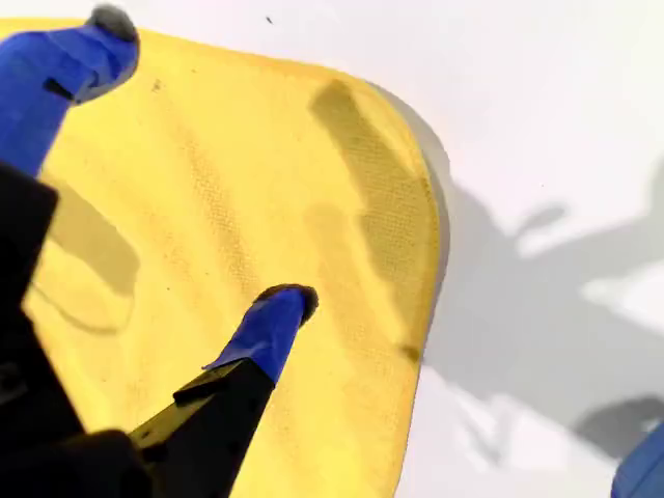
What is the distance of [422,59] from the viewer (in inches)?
7.06

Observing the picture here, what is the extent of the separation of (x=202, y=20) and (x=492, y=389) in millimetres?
204

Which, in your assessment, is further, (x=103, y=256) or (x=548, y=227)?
(x=103, y=256)

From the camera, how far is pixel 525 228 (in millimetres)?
183

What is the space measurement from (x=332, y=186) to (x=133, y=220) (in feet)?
0.381

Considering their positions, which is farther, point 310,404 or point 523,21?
point 310,404

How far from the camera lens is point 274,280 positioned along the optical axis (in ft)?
0.724

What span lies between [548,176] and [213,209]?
0.482 ft

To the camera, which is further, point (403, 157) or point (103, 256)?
point (103, 256)

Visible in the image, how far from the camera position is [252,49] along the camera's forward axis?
0.202 m

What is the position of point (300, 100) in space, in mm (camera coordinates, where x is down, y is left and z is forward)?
(-62, 15, 197)

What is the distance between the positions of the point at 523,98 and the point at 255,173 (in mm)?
115

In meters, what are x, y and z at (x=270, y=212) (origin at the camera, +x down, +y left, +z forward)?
(-0.016, 0.030, 0.214)

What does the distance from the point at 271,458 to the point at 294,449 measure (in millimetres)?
16

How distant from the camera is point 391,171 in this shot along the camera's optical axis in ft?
0.624

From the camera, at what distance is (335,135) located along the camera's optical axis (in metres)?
0.194

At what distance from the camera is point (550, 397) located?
18.9 cm

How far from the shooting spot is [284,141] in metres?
0.204

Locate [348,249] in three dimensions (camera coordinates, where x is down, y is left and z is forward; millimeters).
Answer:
(1, -5, 205)

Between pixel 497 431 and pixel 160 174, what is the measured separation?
19.6cm

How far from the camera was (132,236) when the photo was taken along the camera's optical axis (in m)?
0.251
